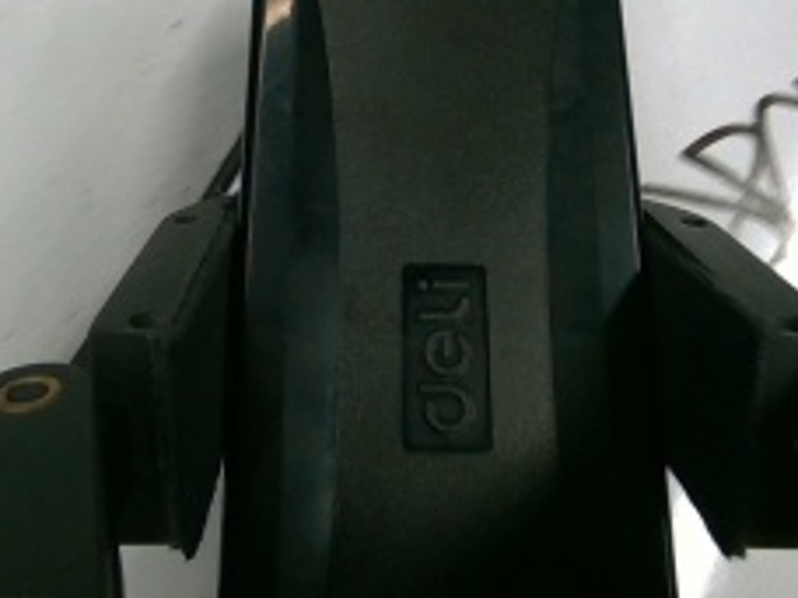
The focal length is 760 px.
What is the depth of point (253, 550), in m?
0.073
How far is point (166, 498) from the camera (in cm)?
6.7
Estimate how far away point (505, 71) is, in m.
0.087
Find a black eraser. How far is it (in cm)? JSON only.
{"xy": [435, 274], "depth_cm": 8.1}
